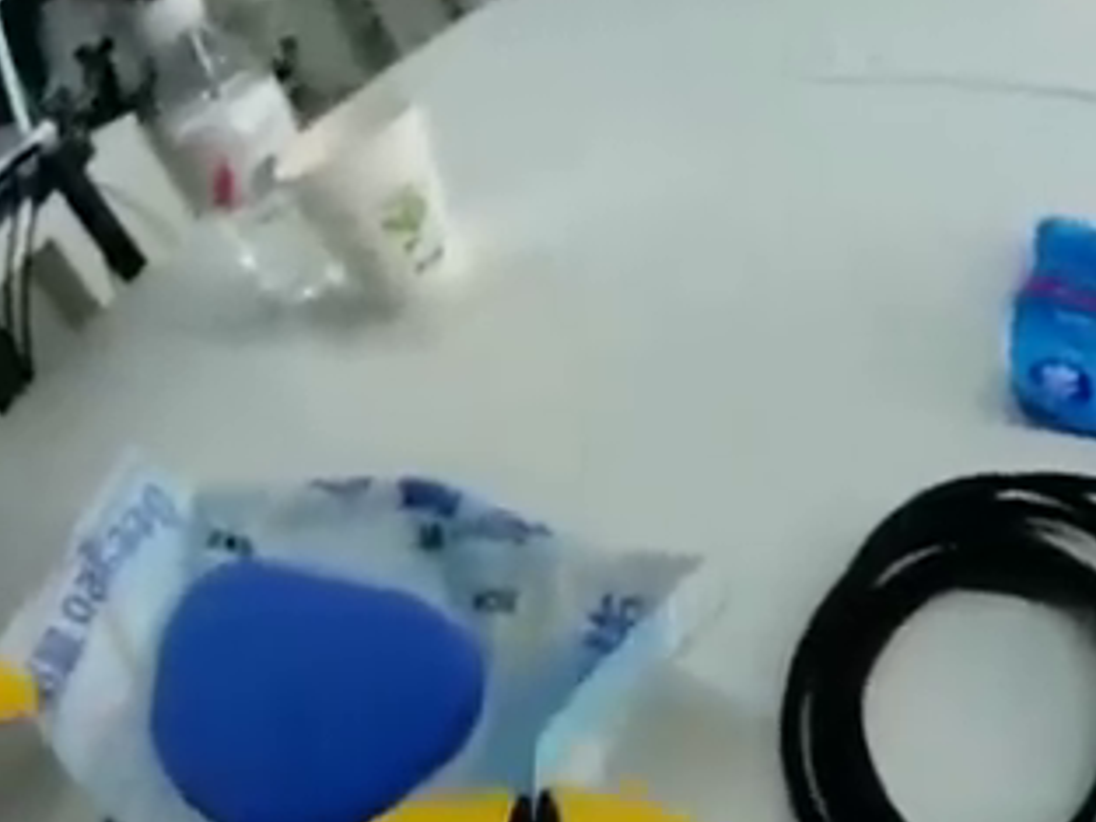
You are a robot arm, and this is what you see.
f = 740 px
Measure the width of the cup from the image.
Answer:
5.8 cm
